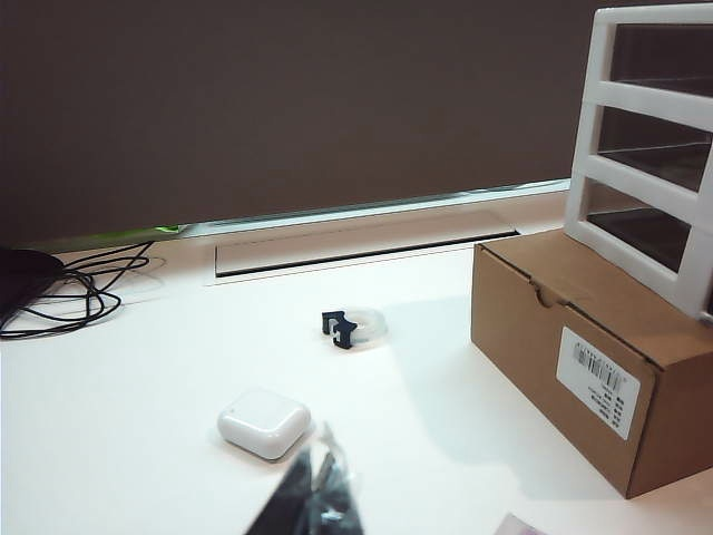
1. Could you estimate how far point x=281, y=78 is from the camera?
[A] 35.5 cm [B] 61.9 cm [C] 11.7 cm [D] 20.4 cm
B
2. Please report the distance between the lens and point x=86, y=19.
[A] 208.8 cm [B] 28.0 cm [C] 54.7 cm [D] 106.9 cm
C
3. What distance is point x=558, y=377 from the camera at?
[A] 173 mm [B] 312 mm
B
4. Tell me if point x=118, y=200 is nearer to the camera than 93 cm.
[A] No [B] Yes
B
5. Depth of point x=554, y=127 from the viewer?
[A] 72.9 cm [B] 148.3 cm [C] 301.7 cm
A
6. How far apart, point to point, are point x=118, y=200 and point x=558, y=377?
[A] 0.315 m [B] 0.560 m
B
